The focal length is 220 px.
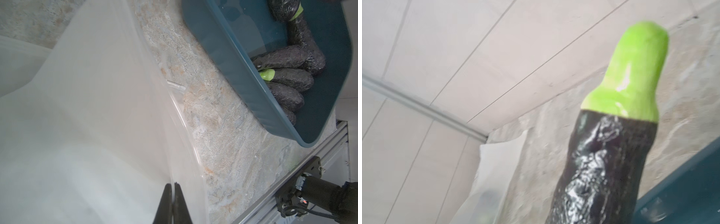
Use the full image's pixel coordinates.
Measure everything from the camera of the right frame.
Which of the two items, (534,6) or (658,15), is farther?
(534,6)

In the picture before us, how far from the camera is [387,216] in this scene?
0.67 metres

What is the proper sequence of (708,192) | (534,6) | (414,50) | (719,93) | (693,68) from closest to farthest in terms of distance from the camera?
(708,192), (719,93), (693,68), (534,6), (414,50)

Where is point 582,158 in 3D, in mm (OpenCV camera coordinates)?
(15, 15, 73)

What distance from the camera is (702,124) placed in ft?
0.79

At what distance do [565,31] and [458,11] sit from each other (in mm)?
206

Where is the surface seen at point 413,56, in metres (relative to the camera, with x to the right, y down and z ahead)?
(-0.305, -0.121, 0.614)

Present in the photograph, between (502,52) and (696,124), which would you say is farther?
(502,52)

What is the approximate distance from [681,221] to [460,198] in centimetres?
73.1

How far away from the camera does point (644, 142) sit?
7.0 centimetres

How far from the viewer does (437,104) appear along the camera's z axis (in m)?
0.77

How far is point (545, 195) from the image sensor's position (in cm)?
42.5

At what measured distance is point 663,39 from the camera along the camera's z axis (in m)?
0.08

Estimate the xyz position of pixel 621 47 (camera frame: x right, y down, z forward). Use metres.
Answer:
(0.030, -0.021, 0.079)

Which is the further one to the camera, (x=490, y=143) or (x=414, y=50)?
(x=490, y=143)

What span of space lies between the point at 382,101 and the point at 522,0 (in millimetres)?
570

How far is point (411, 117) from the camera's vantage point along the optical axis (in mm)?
778

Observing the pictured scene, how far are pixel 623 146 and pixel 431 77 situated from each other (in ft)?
2.23

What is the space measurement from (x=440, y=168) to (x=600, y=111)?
2.631 feet

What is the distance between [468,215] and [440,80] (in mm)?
347

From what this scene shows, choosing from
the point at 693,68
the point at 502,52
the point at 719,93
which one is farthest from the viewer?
the point at 502,52

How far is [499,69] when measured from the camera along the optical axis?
56.7 centimetres

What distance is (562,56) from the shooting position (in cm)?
48.0
